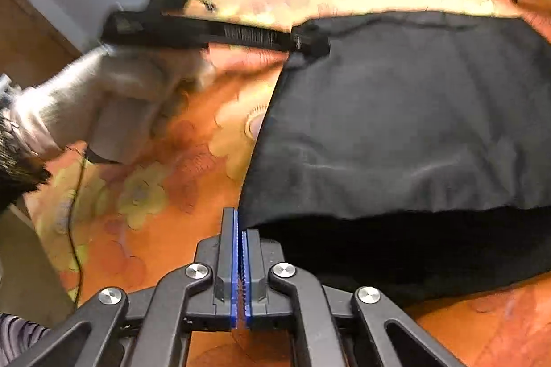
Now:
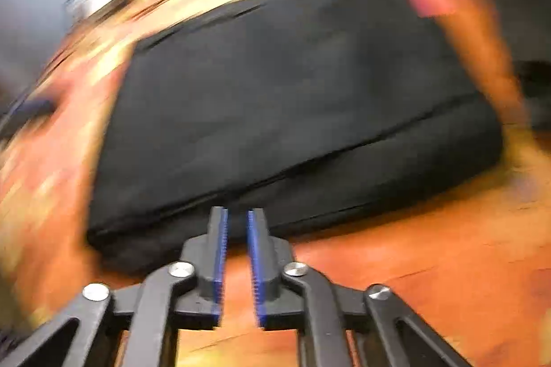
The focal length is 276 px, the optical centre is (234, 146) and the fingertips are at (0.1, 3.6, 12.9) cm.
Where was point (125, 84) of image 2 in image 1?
[303, 65]
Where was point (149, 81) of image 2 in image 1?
[334, 71]
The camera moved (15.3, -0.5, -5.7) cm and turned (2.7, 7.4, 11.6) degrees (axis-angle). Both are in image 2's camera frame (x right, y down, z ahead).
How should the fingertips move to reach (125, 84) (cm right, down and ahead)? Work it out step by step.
Match in image 1: (303, 65)
Lens distortion: too large to triangulate
Depth by eye ≈ 30.0 cm
Right of the camera ≈ -12.7 cm
Down from the camera ≈ -7.3 cm
Offset = (right, down, depth) − fingertips = (-12.7, -7.3, 30.0) − (0.1, 3.6, 12.9) = (-12.8, -10.9, 17.1) cm
Between the fingers? no
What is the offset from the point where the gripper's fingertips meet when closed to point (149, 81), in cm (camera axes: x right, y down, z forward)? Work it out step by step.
Match in image 1: (334, 71)
Lens distortion: too large to triangulate
Depth by eye ≈ 28.8 cm
Right of the camera ≈ -9.4 cm
Down from the camera ≈ -7.2 cm
Offset = (right, down, depth) − fingertips = (-9.4, -7.2, 28.8) − (0.1, 3.6, 12.9) = (-9.5, -10.8, 15.9) cm
Between the fingers? no
